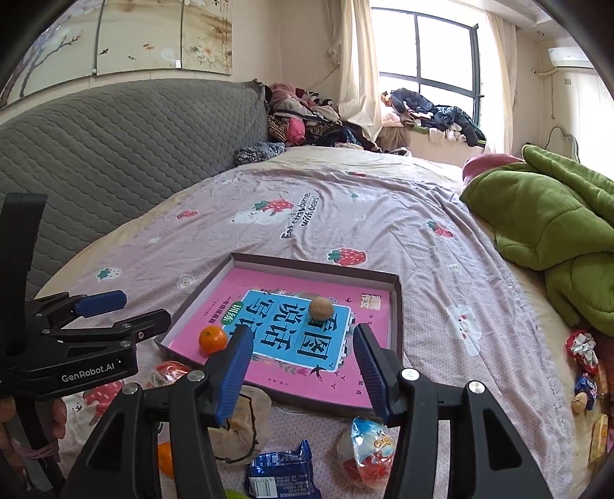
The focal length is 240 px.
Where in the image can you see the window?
(445, 65)

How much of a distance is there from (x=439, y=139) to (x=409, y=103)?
0.604 meters

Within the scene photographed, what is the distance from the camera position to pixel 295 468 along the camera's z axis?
0.146 metres

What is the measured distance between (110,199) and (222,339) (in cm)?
72.5

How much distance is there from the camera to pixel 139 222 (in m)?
0.627

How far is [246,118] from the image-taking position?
129.0 centimetres

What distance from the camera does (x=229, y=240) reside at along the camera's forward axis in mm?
503

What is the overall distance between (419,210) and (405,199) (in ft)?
0.285

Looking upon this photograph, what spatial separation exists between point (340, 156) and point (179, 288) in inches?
47.45

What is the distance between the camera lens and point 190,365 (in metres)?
0.236

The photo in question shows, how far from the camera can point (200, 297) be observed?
348 mm

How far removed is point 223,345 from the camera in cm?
26.8

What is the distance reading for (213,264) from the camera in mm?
426

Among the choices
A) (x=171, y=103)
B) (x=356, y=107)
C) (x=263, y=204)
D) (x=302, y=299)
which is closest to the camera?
(x=302, y=299)

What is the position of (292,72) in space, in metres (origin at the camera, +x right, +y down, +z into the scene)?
(-0.138, -2.200, 1.960)

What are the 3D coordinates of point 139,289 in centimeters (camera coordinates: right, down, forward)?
(-31.9, 4.0, 37.3)

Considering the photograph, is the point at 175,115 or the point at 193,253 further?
the point at 175,115

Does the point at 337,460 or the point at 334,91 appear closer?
the point at 337,460
